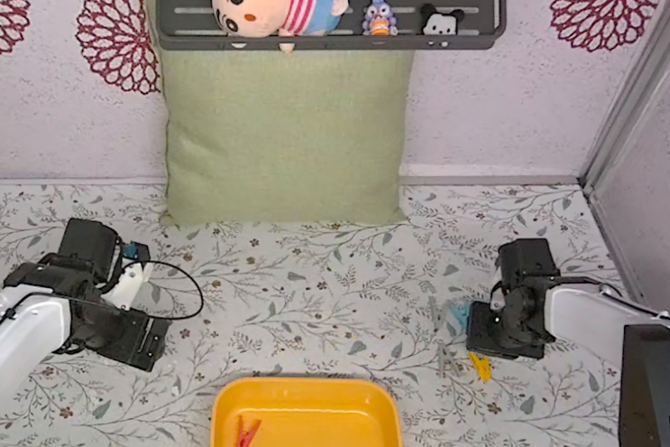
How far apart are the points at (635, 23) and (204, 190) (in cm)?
74.0
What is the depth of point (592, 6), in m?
1.04
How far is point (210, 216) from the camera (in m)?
1.14
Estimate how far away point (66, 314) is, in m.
0.64
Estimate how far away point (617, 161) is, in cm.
121.1
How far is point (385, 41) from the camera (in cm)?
93.1
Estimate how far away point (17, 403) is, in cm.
96.4
